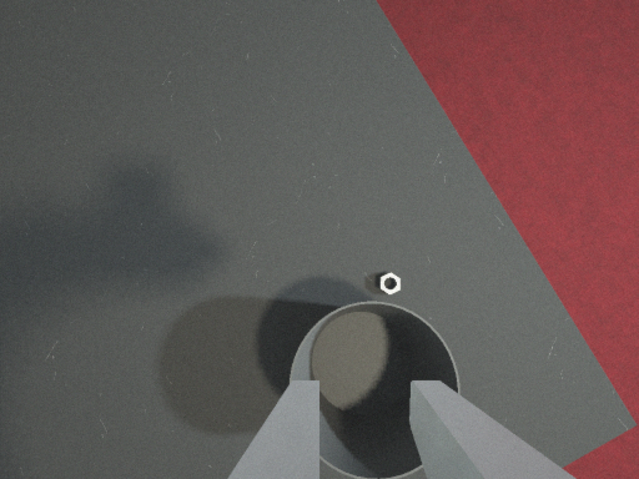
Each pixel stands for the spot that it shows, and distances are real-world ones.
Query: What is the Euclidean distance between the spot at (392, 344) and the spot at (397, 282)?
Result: 63 mm
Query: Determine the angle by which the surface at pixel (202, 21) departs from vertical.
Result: 90 deg
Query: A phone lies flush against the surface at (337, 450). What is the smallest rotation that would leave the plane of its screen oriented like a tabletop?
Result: 85 deg
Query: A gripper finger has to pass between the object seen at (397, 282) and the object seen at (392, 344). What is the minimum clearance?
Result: 19 mm
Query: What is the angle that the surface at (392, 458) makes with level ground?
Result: 85 deg
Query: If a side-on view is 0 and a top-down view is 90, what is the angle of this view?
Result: 81 deg
